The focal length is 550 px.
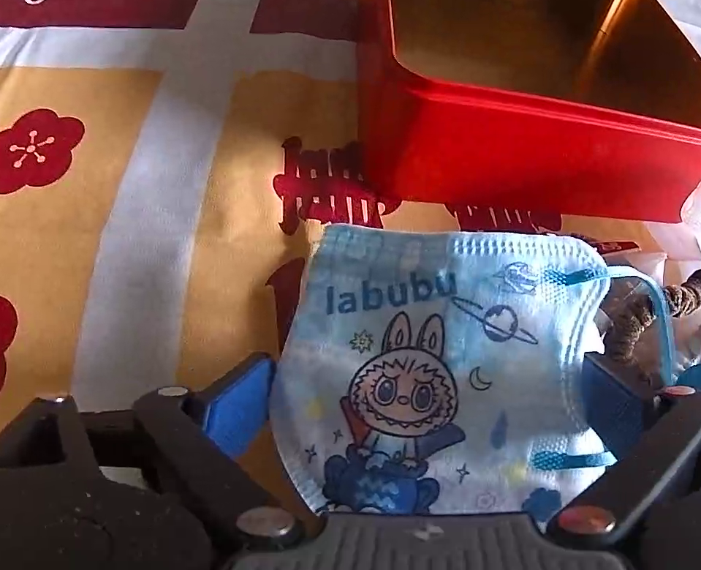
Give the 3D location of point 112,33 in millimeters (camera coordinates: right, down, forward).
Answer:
(-140, -137, 267)

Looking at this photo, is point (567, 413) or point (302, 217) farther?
point (302, 217)

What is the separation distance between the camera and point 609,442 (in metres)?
0.114

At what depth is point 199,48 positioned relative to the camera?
0.874 ft

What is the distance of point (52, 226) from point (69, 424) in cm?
13.9

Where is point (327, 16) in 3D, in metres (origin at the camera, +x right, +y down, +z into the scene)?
(-0.017, -0.158, 0.297)

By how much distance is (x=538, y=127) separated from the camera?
19.0 cm

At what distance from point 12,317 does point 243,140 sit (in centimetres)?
12.4

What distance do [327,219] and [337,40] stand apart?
12.9 cm

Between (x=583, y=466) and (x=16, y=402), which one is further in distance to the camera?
(x=16, y=402)

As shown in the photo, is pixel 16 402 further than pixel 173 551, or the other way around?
pixel 16 402

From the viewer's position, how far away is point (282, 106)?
0.249m

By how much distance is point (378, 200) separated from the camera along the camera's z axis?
0.226 metres

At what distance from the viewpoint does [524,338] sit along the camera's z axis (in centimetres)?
13.7

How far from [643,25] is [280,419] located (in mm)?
311

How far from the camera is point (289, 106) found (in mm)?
249

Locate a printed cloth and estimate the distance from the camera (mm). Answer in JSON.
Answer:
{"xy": [67, 152], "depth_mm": 218}

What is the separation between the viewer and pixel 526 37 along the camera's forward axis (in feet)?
1.079
